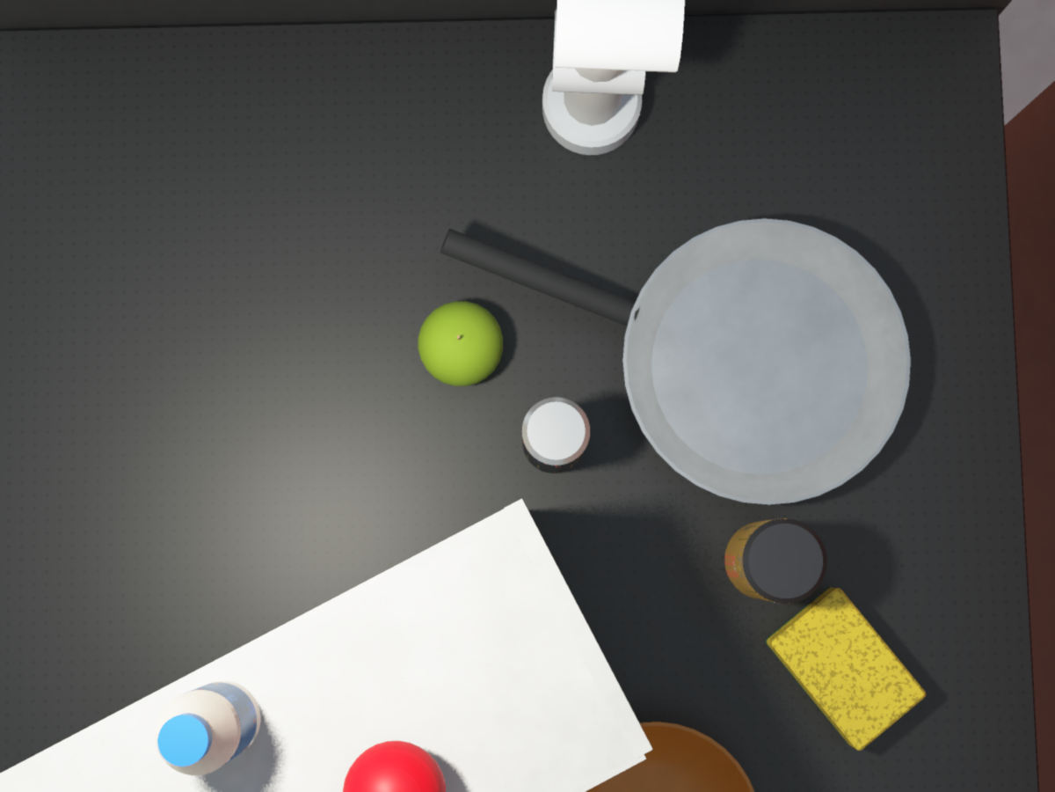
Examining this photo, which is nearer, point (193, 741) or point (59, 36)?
point (193, 741)

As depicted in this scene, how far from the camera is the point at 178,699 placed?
984mm

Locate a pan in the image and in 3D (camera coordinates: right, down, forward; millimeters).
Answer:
(749, 355), at (191, -35, 1375)

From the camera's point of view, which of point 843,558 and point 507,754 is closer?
point 507,754

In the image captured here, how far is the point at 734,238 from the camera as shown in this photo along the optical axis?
1.358 meters

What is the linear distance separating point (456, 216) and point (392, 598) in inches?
16.89

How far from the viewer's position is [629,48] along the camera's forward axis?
2.953ft

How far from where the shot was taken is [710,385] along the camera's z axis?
54.05 inches

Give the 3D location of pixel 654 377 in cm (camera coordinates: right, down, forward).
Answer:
(10.9, -1.5, 137.3)

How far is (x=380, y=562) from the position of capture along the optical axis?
136.2cm

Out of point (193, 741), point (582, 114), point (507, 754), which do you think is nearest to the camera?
point (193, 741)

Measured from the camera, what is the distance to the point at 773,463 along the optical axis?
136.6 centimetres

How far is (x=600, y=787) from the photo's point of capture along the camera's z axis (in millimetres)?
1335

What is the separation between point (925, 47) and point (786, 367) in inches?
12.25

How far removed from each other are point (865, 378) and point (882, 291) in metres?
0.079

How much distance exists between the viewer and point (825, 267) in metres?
1.369

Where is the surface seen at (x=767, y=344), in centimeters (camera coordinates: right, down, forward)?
(20.6, -4.4, 137.6)

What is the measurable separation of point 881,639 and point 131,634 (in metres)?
0.629
